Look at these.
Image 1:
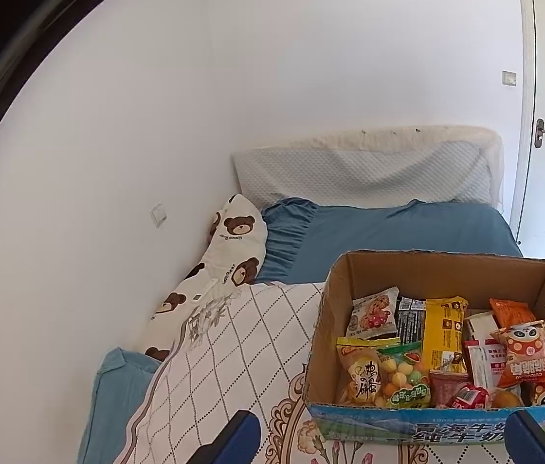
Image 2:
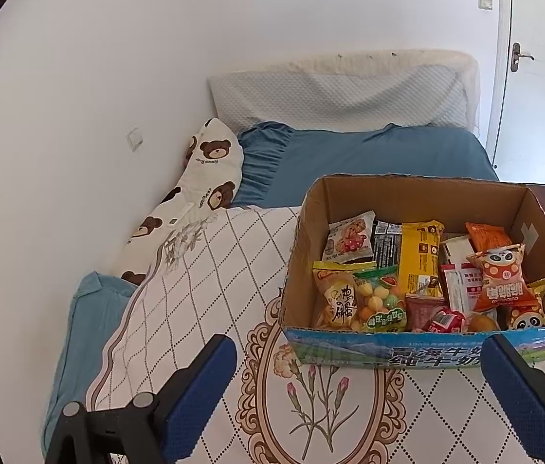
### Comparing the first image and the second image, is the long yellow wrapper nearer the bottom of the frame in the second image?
no

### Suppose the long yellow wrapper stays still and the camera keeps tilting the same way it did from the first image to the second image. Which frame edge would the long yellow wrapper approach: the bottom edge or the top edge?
the top edge

